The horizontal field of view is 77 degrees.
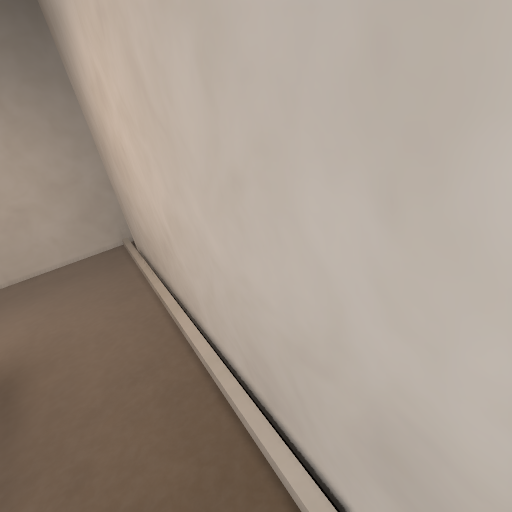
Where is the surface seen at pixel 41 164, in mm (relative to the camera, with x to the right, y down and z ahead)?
(-2079, -887, 3117)

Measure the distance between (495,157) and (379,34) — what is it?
0.501 ft

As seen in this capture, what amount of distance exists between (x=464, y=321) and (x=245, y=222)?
1.559 feet

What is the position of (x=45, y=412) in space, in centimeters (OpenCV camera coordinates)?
(-100.6, 74.8, 153.7)

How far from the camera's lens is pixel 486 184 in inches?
10.50

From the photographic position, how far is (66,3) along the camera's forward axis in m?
1.540

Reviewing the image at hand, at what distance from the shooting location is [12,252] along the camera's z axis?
3.190m

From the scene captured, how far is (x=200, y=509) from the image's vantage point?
1.011 metres

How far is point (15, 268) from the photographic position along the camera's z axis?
10.622 ft

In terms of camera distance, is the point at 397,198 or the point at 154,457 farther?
the point at 154,457

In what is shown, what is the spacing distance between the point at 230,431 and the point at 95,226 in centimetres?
297.3

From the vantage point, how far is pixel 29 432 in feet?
4.741

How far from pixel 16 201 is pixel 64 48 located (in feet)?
5.225

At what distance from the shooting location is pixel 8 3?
2712mm

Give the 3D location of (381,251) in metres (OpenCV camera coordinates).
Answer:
(0.155, -0.006, 0.397)

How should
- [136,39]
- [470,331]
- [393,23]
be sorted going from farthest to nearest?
[136,39] → [470,331] → [393,23]

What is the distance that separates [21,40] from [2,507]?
343.9 cm

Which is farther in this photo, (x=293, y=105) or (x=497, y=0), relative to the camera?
(x=293, y=105)

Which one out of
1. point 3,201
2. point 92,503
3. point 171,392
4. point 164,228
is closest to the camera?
point 92,503

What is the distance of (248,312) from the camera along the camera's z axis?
951mm

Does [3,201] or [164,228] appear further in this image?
[3,201]

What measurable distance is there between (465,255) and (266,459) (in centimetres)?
108.0

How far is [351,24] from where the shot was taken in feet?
1.035
